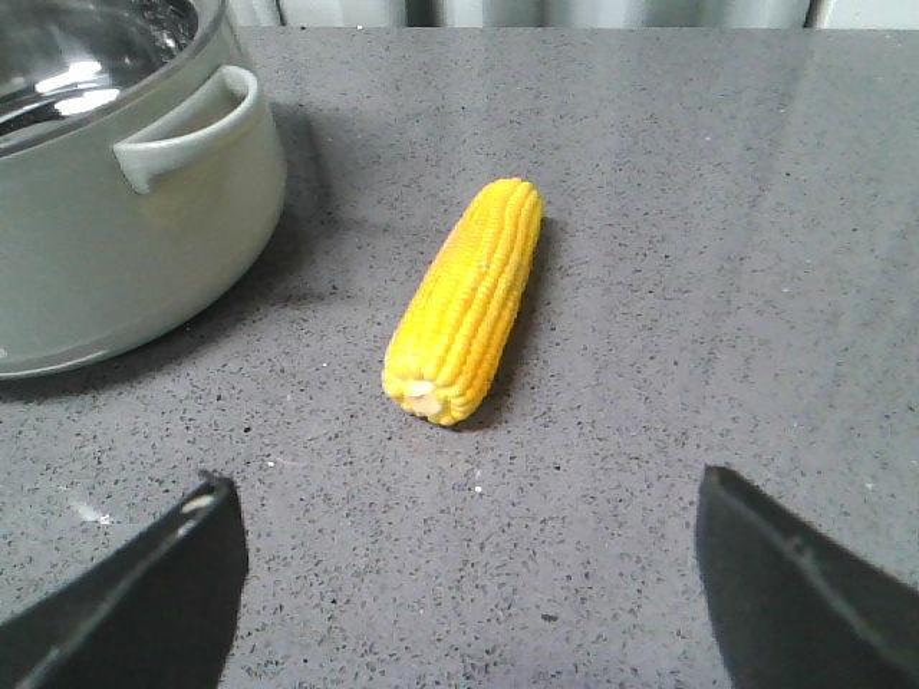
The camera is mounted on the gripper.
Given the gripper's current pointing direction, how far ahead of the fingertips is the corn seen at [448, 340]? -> 18.9cm
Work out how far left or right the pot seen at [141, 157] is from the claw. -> 13.0cm left
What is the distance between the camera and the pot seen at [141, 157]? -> 28.9cm
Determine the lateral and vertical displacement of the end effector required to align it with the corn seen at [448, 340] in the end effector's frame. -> 0.5cm left, then 4.2cm down
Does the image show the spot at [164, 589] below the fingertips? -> yes
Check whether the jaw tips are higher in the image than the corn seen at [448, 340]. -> no
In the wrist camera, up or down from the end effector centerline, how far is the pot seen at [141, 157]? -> 3.5cm up
